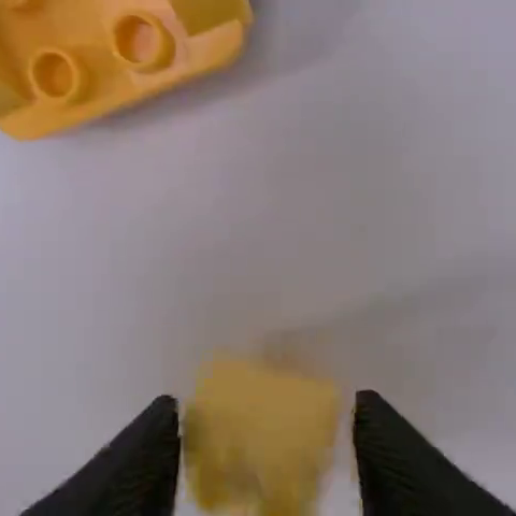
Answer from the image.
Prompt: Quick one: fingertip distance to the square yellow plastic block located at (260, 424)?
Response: Approximately 0.7cm

